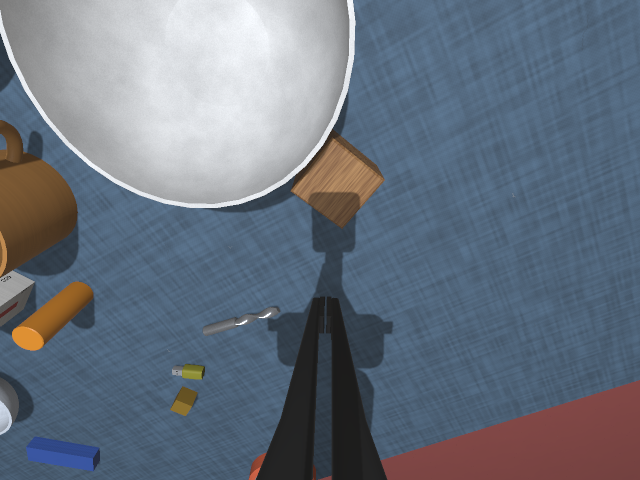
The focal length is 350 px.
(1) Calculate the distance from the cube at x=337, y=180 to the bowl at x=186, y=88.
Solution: approx. 139 mm
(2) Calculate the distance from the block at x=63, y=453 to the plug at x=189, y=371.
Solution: approx. 234 mm
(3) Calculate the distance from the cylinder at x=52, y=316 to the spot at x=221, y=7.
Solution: approx. 293 mm
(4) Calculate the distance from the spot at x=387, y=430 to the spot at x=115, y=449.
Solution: approx. 363 mm
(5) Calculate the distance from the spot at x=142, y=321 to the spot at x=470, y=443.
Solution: approx. 1519 mm
